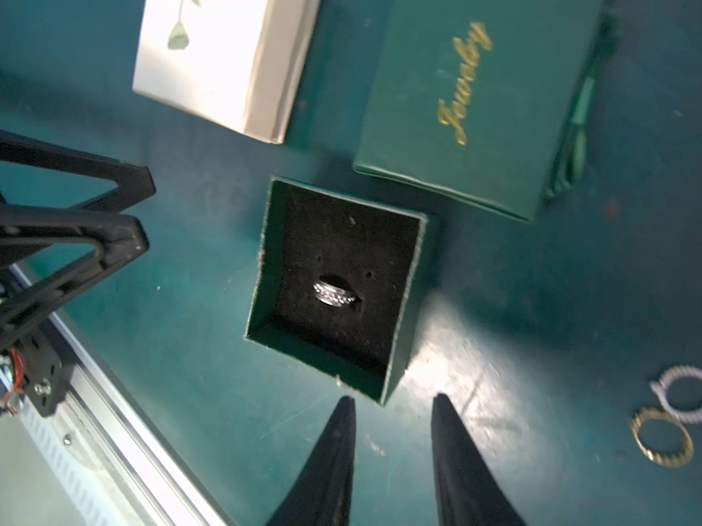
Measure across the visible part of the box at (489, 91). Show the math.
Actual span ≈ 8.8 cm
Endpoints: (379, 64), (586, 116)
Span in pixels = √((586 − 379)² + (116 − 64)²) = 213 px
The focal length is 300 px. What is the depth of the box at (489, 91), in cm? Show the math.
Depth = focal length × actual span ÷ span in pixels = 300 × 8.8 ÷ 213 = 12.4 cm
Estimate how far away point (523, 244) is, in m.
0.136
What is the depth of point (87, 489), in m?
0.261
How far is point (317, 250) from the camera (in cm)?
15.6
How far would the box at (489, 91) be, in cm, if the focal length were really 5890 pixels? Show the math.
Depth = focal length × actual span ÷ span in pixels = 5890 × 8.8 ÷ 213 = 243.3 cm
